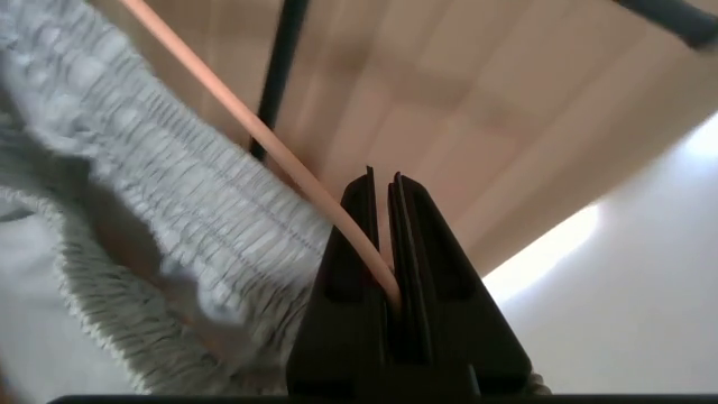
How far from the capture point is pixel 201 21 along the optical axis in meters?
0.583

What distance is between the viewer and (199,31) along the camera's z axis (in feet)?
1.970

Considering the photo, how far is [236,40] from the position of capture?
24.25 inches

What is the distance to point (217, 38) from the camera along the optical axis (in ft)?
2.005
